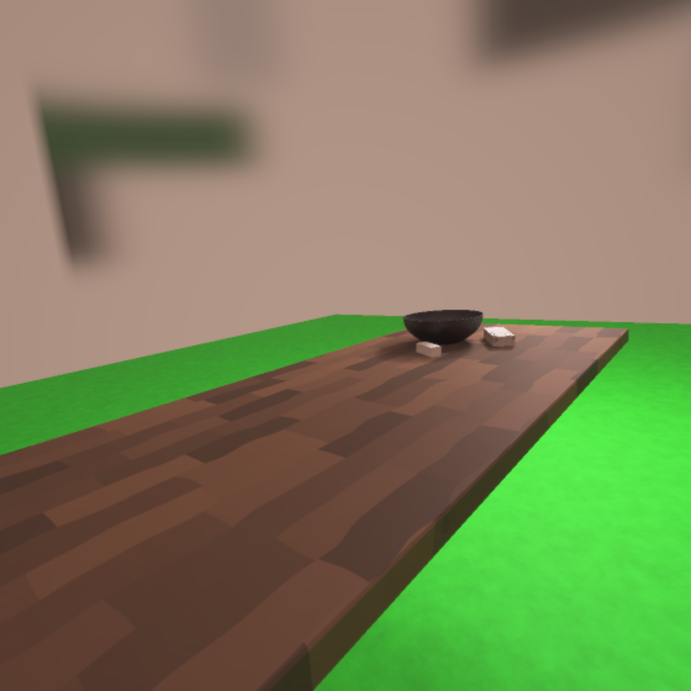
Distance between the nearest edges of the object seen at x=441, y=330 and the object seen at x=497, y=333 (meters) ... 0.017
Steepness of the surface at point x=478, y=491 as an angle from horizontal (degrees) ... 89
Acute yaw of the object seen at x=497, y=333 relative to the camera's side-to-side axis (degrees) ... 83
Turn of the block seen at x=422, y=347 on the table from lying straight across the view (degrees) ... 71
